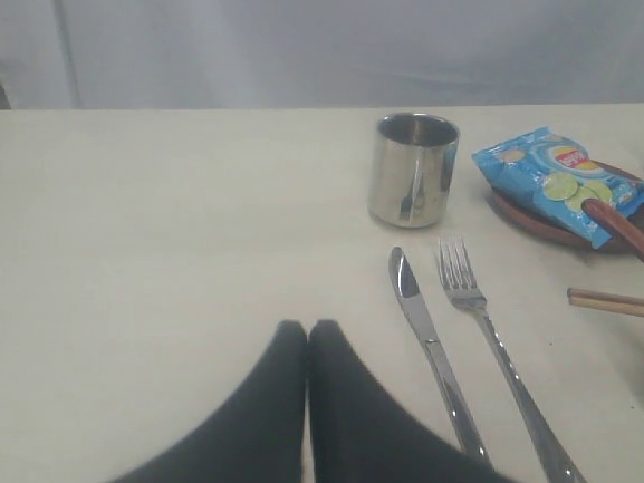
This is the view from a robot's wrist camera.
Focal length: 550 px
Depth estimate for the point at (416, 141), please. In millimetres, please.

465 millimetres

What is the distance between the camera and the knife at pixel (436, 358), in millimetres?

349 millimetres

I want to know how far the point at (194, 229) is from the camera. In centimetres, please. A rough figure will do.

46 centimetres

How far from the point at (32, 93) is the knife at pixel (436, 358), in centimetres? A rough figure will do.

87 centimetres

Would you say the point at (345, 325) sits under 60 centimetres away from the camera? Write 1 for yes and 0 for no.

1

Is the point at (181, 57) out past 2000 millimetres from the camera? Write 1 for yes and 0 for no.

0

